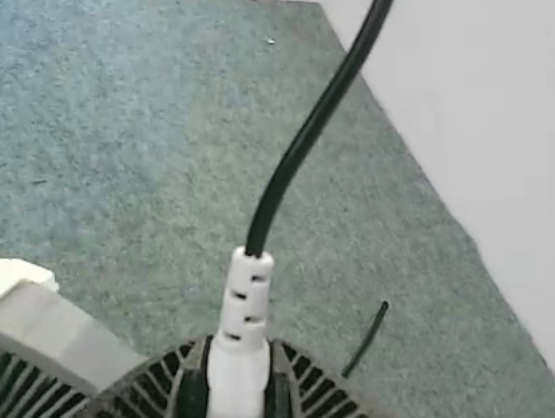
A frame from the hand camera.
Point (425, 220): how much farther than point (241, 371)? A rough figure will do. Compared with point (241, 371), point (425, 220) is farther from the lens by 20 in.
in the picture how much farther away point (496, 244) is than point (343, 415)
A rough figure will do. In this image, point (496, 244) is behind point (343, 415) by roughly 19 in.
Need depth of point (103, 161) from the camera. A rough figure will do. Measured from the camera, point (103, 161) is 20 in away.
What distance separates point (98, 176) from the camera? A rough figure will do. From where the picture was taken, point (98, 176) is about 20 in away.
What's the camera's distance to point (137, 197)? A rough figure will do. Seen from the camera, point (137, 197) lies at a depth of 20 in.
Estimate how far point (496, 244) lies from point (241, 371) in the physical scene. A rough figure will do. Straight-line distance, point (241, 371) to point (496, 244): 21 in.
